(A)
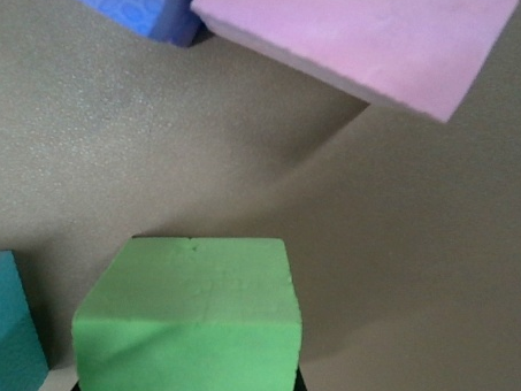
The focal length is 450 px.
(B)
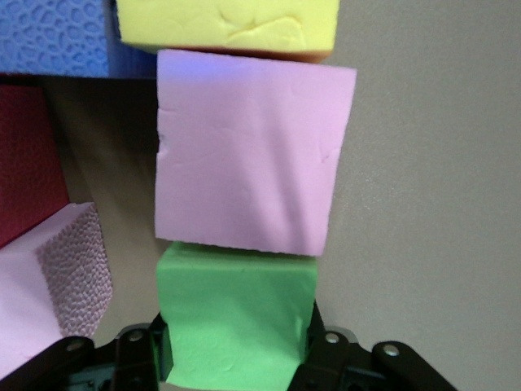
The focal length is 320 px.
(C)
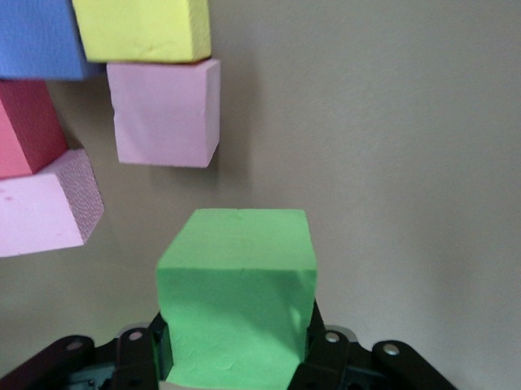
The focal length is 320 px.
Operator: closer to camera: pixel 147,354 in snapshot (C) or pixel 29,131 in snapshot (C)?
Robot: Pixel 147,354 in snapshot (C), it seems.
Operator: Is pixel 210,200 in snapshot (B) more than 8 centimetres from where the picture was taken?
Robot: yes
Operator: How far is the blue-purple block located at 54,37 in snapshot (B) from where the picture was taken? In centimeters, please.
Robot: Close to 9.0 centimetres.
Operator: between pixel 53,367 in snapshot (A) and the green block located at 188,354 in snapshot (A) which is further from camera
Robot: Looks like pixel 53,367 in snapshot (A).
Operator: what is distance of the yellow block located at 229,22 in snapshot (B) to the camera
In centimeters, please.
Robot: Around 8.7 centimetres.
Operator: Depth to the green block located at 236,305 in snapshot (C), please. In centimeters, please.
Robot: It's roughly 11.5 centimetres from the lens.
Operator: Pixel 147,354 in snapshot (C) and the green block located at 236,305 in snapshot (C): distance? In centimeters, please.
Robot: Somewhere around 3.3 centimetres.
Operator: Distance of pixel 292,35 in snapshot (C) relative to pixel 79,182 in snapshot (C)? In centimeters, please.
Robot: The distance is about 19.7 centimetres.
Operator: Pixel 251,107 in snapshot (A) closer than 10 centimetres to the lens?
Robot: no
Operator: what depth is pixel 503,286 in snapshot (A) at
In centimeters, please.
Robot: 17.8 centimetres from the camera.
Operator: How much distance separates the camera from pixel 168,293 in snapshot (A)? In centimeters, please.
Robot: Close to 12.3 centimetres.
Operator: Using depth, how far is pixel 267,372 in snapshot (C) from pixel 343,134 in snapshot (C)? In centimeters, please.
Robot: 18.8 centimetres or so.
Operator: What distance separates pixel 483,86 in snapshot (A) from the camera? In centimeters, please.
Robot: I'd say 15.6 centimetres.
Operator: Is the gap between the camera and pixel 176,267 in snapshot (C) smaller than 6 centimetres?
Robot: no
